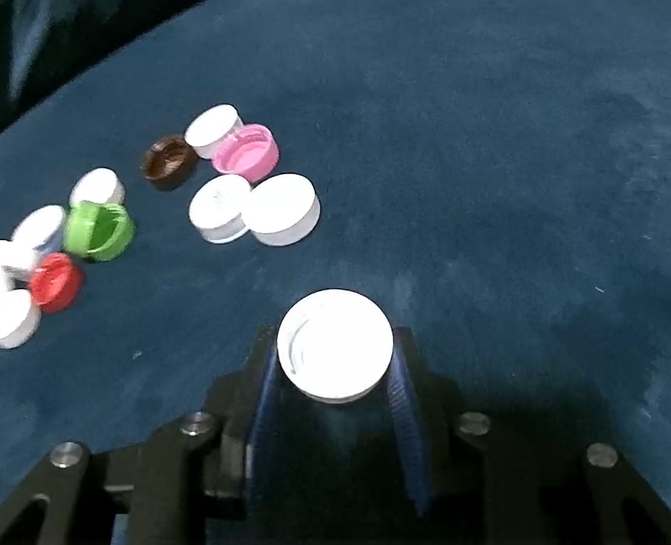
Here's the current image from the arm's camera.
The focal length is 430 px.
<question>Measure how far the surface at (258, 370) and the surface at (151, 370) are from each other.</question>
<answer>Best guess: 79 millimeters.</answer>
<question>Which one's nearer, the surface at (667, 62) or the surface at (551, 441)?</question>
<answer>The surface at (551, 441) is the nearer one.</answer>
<question>From this vantage point, how far off is the surface at (395, 541)?</question>
<answer>Roughly 105 millimeters.</answer>
<question>If I'm looking through this camera, how far away is the surface at (151, 370)?</question>
<answer>Estimated at 153 millimeters.</answer>
<question>how much further back is the surface at (206, 5) compared to the surface at (334, 212)</question>
<answer>161 millimeters more distance.</answer>
<question>What's the range from the camera to the surface at (258, 370)?</question>
<answer>98 millimeters or so.</answer>
